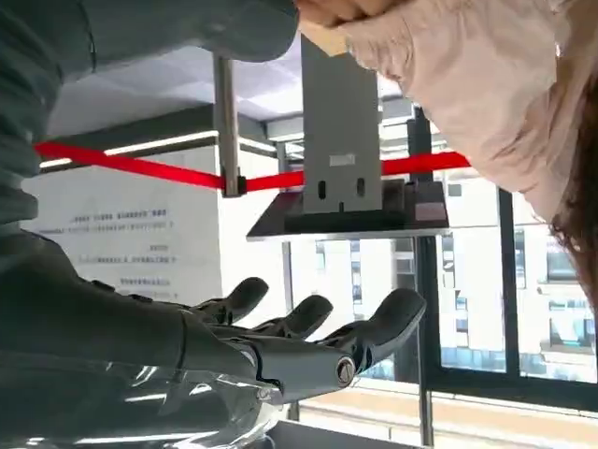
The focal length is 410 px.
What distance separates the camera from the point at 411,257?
130.52 inches

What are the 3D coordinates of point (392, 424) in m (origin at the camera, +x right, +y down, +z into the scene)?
(0.792, 1.683, 3.361)

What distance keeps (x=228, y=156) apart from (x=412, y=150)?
2.23m

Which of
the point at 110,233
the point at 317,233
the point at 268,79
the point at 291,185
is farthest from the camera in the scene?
the point at 110,233

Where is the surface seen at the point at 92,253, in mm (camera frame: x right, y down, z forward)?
(-1856, 264, 3657)

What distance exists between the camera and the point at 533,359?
9.363 feet

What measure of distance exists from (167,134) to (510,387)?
3.34m

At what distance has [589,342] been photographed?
2.71 m

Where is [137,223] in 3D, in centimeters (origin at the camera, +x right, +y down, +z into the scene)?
(-136.3, -1.2, 345.0)

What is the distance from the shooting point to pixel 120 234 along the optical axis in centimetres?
353.1

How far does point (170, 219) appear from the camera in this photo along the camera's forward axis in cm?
330.7

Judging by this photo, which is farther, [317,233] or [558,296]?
[558,296]

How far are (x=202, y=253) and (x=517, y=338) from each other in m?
2.45

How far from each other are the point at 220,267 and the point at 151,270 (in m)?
0.68

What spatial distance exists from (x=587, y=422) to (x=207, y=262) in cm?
297.1

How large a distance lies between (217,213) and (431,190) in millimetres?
2245

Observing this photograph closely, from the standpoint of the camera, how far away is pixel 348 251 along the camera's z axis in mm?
3515

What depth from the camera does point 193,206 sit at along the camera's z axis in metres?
3.21

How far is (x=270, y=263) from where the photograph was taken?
3.49 meters

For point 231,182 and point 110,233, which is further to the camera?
point 110,233

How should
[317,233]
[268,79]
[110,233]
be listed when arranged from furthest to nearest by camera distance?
[110,233] > [268,79] > [317,233]

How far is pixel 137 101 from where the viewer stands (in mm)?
3161
